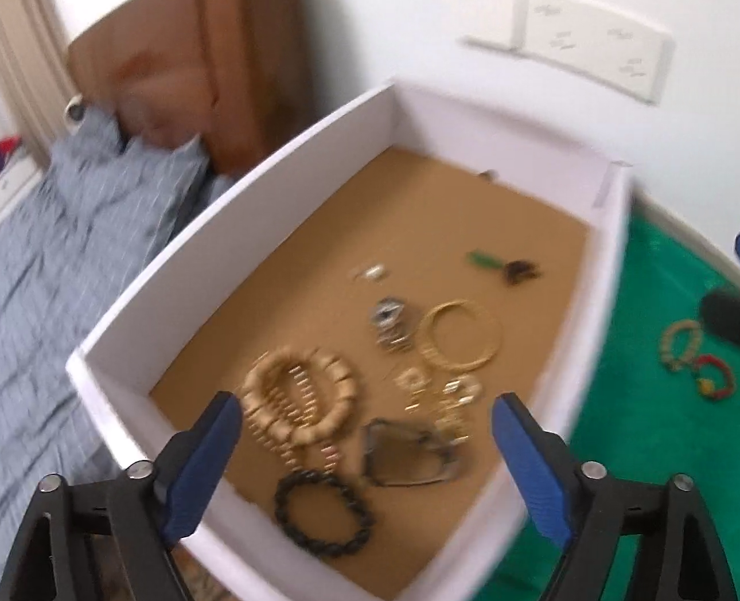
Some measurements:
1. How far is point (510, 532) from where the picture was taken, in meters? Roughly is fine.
0.14 meters
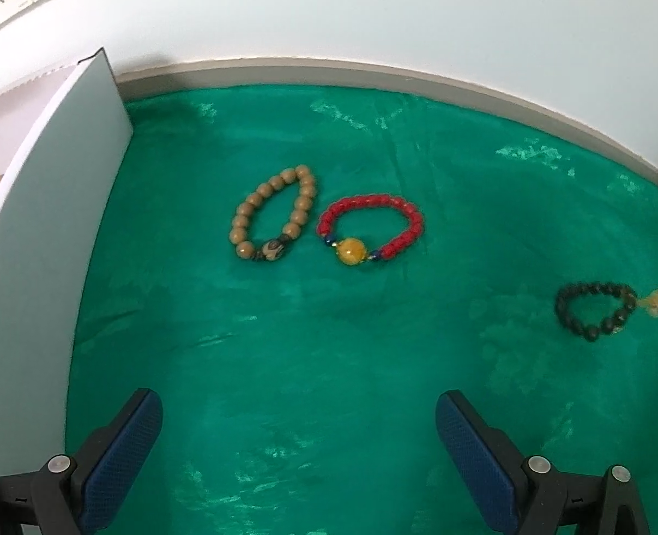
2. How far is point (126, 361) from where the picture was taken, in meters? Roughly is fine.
0.17 meters
